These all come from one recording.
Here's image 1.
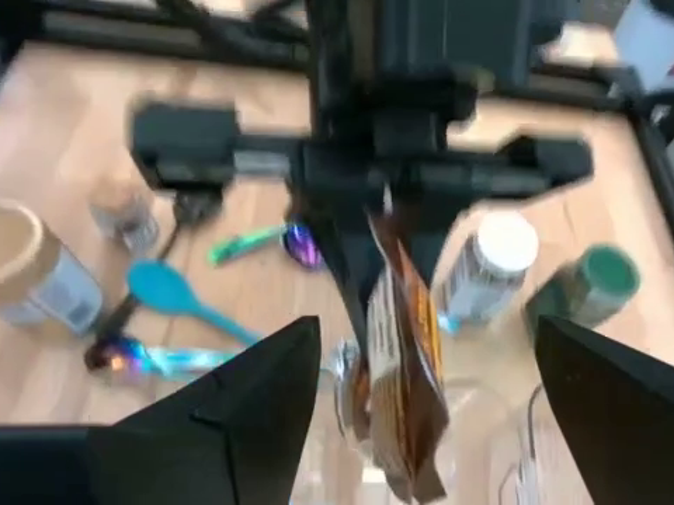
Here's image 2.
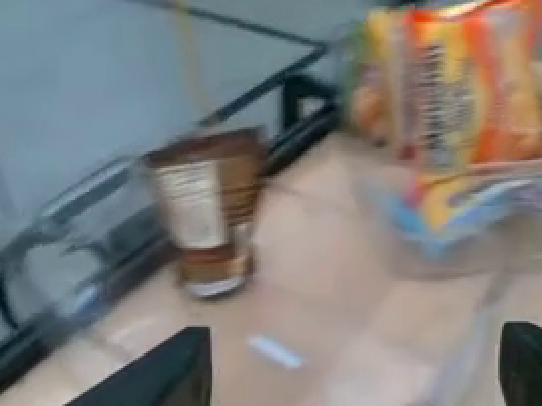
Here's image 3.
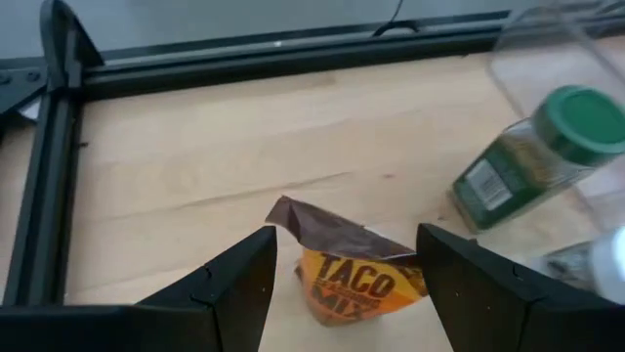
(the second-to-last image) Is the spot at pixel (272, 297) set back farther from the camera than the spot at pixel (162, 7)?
No.
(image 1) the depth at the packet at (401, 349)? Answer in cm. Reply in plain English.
About 12.9cm.
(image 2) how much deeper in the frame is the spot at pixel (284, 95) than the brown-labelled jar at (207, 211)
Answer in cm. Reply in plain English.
My estimate is 26.7cm.
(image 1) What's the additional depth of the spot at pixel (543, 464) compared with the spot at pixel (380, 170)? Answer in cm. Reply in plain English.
17.0cm.
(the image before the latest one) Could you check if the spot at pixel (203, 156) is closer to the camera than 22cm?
No.
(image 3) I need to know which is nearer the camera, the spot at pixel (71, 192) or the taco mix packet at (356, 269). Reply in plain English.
The taco mix packet at (356, 269), I think.
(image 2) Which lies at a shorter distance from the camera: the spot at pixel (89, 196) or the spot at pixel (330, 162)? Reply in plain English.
That's the spot at pixel (89, 196).
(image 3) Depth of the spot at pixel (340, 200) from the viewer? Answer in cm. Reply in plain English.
Estimated at 24.1cm.
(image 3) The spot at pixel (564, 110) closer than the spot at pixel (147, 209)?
Yes.
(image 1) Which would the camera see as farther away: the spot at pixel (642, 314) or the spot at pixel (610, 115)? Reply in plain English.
The spot at pixel (610, 115) is the more distant one.
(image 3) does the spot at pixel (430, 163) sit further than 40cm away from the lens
No.
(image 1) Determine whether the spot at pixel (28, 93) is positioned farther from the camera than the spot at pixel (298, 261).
Yes.
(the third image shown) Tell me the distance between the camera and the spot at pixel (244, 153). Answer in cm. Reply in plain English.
That's 25.3cm.
